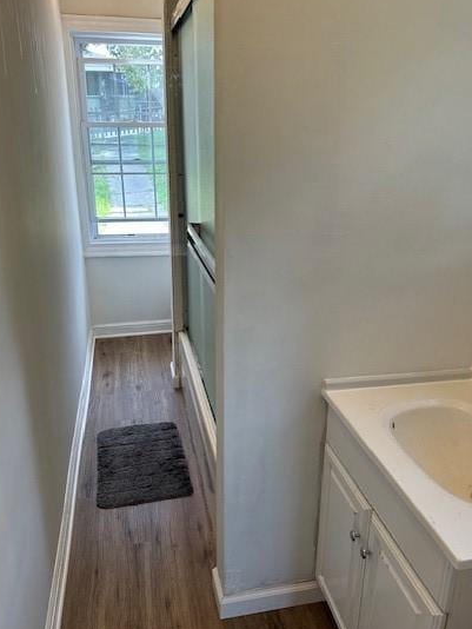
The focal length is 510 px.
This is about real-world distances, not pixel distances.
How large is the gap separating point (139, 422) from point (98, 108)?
2.39 meters

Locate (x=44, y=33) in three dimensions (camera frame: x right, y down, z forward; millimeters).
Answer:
(-918, -1341, 2448)

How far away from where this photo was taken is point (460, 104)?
1.38 m

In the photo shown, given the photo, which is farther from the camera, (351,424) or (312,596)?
(312,596)

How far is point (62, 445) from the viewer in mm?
2172

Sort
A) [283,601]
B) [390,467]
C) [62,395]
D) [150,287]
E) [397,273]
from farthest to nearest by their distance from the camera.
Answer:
[150,287], [62,395], [283,601], [397,273], [390,467]

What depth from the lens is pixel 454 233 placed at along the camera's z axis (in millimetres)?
1494

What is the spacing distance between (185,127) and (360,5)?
1.58 metres

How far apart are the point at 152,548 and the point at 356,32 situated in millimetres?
1944

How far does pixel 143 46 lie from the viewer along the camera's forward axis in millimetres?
3772

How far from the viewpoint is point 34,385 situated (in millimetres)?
1642

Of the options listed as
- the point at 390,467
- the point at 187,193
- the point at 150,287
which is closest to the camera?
the point at 390,467

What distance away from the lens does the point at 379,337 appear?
155cm

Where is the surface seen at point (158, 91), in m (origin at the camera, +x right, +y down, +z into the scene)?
(-0.59, -1.69, 3.90)

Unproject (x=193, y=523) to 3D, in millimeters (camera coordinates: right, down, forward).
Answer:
(-185, 911, 2203)

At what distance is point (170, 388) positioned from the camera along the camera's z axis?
3400 millimetres

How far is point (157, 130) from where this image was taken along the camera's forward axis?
397 cm

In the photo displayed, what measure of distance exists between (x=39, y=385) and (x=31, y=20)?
146 cm

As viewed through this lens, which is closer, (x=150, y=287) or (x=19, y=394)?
(x=19, y=394)

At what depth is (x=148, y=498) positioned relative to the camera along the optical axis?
235cm

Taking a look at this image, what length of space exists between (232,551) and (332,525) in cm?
35

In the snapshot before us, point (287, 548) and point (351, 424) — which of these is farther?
point (287, 548)

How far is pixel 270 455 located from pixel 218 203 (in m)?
0.80
